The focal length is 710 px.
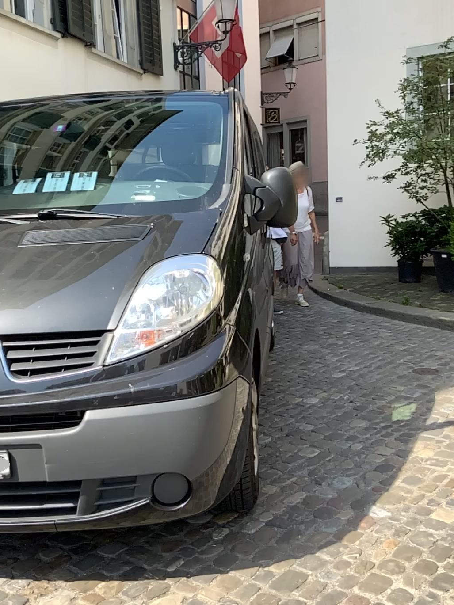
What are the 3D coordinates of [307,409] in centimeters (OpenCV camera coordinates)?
(49, 64, 430)

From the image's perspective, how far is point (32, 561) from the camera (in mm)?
2631

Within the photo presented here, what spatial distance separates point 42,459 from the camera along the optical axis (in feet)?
7.57

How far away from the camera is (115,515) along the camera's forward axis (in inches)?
96.4

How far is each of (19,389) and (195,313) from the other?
0.69 m

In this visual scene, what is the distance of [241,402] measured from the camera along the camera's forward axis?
8.26 ft

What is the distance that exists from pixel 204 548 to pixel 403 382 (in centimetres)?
249

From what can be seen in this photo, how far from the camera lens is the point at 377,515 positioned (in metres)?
2.94

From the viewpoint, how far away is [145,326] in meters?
2.52

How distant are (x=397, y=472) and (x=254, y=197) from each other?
4.76 feet

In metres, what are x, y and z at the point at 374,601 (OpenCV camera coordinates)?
(0.47, 0.97, 2.33)

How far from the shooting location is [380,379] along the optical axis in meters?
4.88

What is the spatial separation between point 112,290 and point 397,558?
144 cm

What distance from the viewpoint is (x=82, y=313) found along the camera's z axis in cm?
259

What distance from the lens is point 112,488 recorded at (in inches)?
93.7

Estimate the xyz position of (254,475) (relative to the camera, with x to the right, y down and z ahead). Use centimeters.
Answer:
(12, 74, 304)
